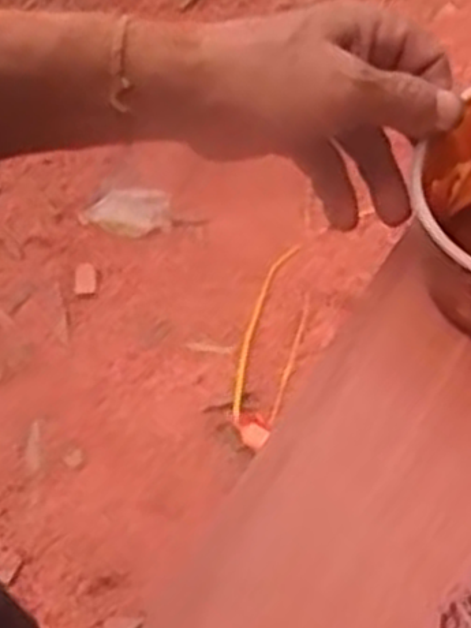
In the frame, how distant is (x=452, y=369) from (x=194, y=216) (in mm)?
1244

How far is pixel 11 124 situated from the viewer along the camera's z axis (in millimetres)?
439

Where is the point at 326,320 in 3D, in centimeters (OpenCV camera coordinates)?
(14.3, 1.0, 160.9)

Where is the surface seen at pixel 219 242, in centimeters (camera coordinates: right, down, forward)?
(-2.7, -11.5, 166.9)

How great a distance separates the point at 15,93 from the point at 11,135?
18 millimetres

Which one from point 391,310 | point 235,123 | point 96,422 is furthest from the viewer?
point 96,422

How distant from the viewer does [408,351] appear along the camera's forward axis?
18.77 inches

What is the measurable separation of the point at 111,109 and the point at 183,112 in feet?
0.101

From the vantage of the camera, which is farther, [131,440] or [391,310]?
[131,440]

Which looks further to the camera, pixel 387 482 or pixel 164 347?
pixel 164 347

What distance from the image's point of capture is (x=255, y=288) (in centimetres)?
162.4

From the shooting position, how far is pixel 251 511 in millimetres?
451

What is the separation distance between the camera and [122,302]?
1.625 meters

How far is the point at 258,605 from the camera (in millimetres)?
425

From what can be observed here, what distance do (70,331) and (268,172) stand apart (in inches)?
16.59

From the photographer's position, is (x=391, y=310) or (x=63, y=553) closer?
(x=391, y=310)

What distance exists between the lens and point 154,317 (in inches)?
63.20

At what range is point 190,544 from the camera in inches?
55.65

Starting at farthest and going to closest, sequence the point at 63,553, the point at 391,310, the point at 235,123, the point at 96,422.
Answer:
1. the point at 96,422
2. the point at 63,553
3. the point at 391,310
4. the point at 235,123

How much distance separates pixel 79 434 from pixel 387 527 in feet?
3.675

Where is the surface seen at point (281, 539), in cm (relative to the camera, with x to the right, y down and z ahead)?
(2.0, 9.8, 43.9)

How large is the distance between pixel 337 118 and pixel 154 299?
1.205 meters

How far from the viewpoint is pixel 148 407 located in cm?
153.5
